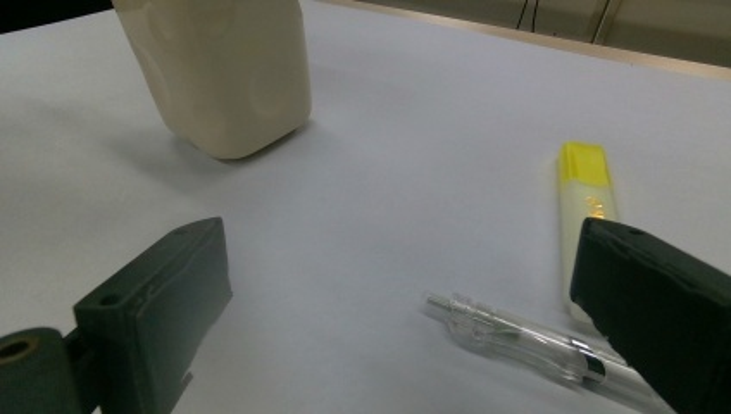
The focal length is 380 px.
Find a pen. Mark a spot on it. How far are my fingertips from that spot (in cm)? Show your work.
Where the fingertips would meet: at (394, 228), depth ≈ 11.2 cm
Pen: at (493, 332), depth ≈ 14.2 cm
Forward = object depth - fingertip depth = 14.2 - 11.2 = 3.0 cm
Right of the fingertips ≈ 4.0 cm
Down from the fingertips ≈ 4.1 cm
Straight-line distance = √(forward² + right² + down²) = √(3.0² + 4.0² + 4.1²) = 6.5 cm
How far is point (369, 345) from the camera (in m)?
0.14
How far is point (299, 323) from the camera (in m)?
0.15
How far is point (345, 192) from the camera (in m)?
0.21
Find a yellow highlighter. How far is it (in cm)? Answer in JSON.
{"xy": [585, 190], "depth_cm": 18.7}
